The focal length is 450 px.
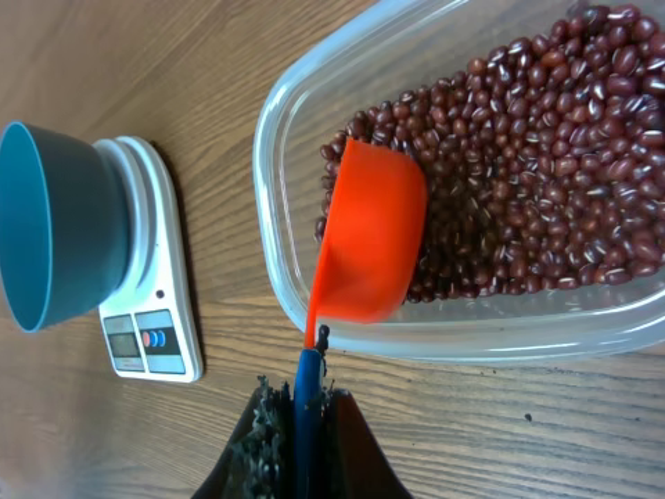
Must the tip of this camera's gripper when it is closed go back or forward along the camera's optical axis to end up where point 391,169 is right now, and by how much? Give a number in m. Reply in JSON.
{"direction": "forward", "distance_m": 0.047}

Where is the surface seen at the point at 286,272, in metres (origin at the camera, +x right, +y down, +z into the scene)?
(-0.020, 0.010, 0.188)

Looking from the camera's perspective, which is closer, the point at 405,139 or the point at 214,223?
the point at 405,139

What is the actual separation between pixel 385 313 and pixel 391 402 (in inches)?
4.53

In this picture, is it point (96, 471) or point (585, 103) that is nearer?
point (585, 103)

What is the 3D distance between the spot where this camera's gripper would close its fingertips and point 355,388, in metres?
0.173

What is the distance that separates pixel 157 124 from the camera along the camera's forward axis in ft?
1.304

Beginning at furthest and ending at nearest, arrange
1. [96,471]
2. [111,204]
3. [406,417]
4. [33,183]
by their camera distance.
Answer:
[96,471], [33,183], [111,204], [406,417]

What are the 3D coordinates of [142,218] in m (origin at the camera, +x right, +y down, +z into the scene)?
(-0.150, -0.025, 0.348)

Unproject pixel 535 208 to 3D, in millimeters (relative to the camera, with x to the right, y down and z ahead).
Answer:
(76, -15, 171)

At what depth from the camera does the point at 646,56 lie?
13.6 centimetres

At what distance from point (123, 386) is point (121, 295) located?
0.489 feet

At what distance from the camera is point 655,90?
0.136 m

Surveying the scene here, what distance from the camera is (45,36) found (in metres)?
0.592

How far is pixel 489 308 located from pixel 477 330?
0.039m

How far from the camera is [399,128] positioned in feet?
0.637

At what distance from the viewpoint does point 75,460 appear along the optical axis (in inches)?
23.39

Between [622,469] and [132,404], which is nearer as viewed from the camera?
[622,469]

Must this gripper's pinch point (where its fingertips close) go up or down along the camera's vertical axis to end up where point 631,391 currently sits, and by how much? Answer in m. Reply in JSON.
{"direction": "down", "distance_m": 0.019}

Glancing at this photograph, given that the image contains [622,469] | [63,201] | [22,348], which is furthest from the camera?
[22,348]

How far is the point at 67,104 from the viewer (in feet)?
1.798

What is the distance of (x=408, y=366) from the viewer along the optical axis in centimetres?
23.7

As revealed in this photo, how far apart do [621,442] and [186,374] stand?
293 mm

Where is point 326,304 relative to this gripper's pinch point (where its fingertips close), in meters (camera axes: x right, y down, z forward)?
(0.001, -0.018, 0.041)

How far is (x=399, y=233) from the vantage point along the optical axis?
13.6 centimetres

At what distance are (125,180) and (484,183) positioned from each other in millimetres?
284

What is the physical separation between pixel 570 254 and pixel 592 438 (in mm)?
79
